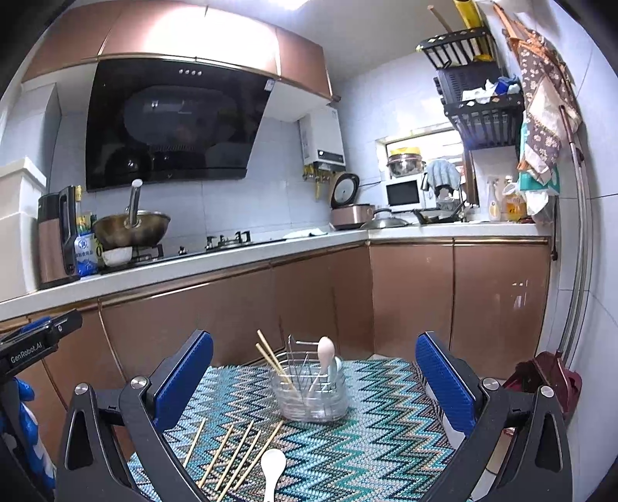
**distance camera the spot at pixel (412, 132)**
~140.4 cm.

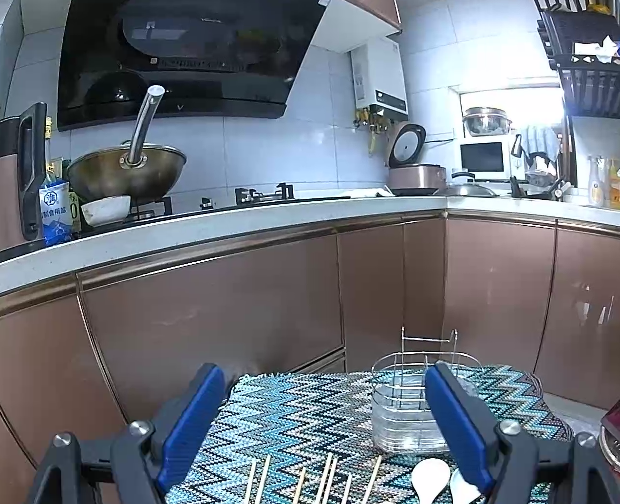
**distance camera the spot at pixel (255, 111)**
~109.1 cm.

